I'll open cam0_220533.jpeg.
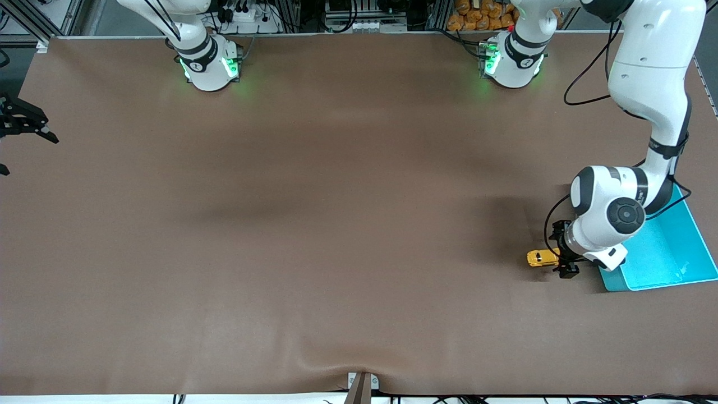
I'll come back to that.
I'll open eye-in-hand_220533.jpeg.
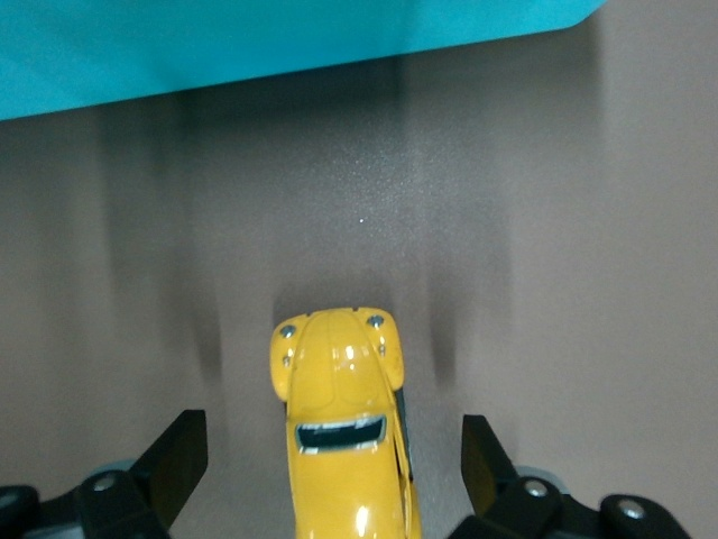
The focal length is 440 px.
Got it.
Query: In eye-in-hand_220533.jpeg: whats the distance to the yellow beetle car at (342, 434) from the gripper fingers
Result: 1.2 in.
